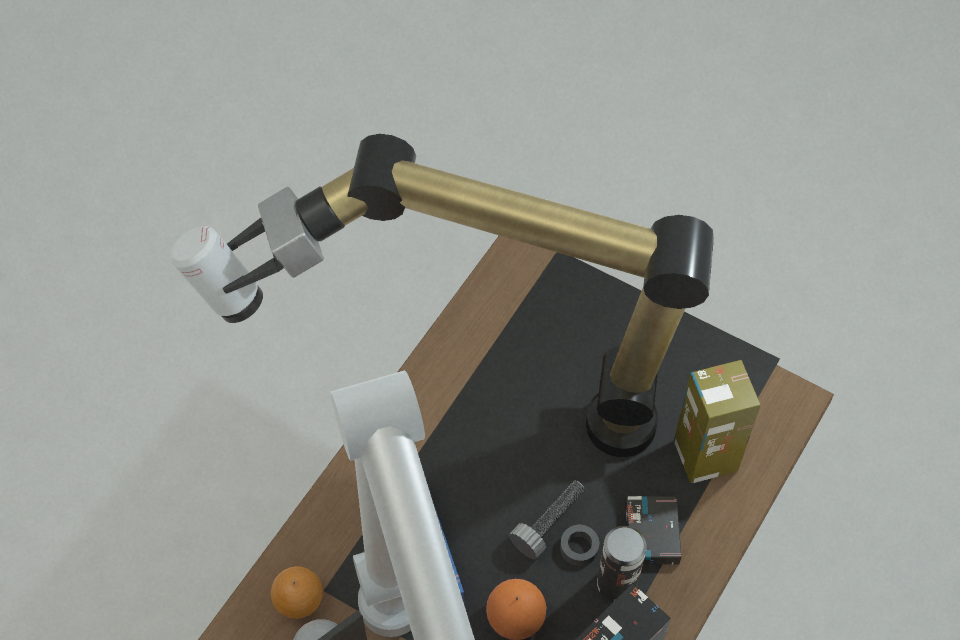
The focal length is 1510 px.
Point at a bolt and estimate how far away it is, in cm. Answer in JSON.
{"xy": [533, 534], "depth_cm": 197.2}
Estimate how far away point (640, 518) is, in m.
2.005
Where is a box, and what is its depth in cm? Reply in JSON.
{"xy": [716, 421], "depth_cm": 190.7}
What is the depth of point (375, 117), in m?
3.537
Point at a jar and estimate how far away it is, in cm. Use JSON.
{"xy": [215, 273], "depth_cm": 187.4}
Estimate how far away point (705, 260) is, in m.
1.711
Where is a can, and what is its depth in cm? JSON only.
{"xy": [620, 561], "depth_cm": 186.0}
